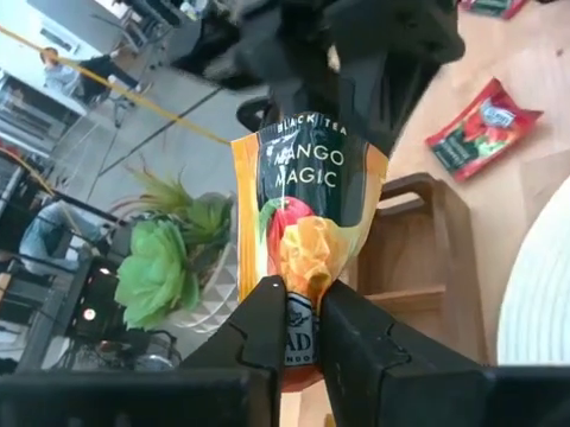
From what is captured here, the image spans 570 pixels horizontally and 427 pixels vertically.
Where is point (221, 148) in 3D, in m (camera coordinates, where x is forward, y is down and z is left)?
(2.653, -0.448, 0.444)

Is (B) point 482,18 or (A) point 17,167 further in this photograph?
(A) point 17,167

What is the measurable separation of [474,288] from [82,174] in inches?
176.91

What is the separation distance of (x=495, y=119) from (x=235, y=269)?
0.239m

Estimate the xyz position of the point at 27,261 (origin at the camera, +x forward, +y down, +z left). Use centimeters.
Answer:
(231.5, 30.6, 163.2)

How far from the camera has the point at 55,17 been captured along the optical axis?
181.38 inches

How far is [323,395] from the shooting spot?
32.6 cm

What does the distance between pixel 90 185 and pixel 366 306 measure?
4421 millimetres

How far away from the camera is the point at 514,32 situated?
35.2 centimetres

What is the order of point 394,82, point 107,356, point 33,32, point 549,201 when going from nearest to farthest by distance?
1. point 394,82
2. point 549,201
3. point 107,356
4. point 33,32

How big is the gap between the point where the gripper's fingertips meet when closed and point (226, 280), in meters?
0.195

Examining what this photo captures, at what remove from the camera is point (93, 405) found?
34mm

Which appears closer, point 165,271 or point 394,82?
point 394,82

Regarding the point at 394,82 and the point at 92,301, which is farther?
the point at 92,301

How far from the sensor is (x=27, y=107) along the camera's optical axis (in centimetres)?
416.7

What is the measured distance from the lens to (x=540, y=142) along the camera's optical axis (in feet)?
0.966

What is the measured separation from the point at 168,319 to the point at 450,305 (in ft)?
0.697

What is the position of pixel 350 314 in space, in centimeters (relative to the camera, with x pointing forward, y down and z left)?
(7.8, 2.0, -1.3)

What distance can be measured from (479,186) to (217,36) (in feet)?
0.775

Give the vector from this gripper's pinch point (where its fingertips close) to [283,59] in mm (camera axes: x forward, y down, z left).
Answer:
(44, -81, 3)

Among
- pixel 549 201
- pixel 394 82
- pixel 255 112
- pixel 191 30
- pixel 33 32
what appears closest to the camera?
pixel 394 82

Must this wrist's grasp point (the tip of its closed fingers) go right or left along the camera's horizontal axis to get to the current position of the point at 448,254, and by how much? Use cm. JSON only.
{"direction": "right", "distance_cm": 10.3}

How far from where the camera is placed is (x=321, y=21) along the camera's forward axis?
0.164m

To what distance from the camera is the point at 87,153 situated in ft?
13.932

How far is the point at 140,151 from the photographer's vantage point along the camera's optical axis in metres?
4.052

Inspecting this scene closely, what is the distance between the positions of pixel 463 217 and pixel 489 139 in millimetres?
73

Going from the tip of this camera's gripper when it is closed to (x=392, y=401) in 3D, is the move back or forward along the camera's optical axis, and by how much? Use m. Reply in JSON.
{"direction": "back", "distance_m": 0.054}
